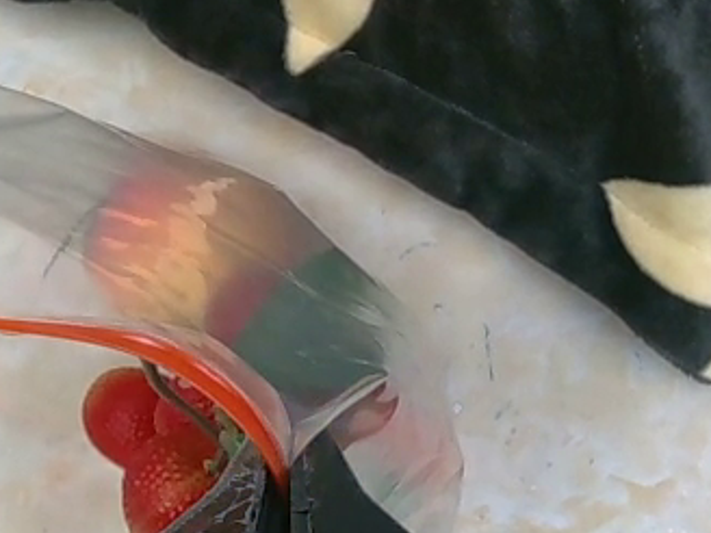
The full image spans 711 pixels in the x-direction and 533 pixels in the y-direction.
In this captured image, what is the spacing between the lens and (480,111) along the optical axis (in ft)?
1.041

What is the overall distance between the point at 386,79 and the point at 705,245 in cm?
12.8

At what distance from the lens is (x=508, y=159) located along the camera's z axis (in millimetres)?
322

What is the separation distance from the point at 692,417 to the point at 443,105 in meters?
0.175

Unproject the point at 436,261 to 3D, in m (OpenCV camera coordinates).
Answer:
(0.036, -0.002, 0.380)

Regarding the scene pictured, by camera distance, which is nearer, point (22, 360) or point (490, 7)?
point (490, 7)

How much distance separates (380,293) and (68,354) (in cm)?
13.6

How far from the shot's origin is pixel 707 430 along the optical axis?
0.367 m

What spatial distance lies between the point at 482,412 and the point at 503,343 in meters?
0.032

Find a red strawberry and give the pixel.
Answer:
(137,436)

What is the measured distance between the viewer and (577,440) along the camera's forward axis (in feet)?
1.186

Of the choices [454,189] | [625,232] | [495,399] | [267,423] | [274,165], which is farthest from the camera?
[274,165]

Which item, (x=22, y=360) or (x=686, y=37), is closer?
(x=686, y=37)

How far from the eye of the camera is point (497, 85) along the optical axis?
12.02 inches

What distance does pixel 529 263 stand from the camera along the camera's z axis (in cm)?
38.3

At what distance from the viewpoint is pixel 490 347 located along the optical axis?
0.371 m

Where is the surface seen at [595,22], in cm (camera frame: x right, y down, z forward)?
(7.7, -7.8, 28.2)

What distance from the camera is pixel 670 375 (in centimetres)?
37.3
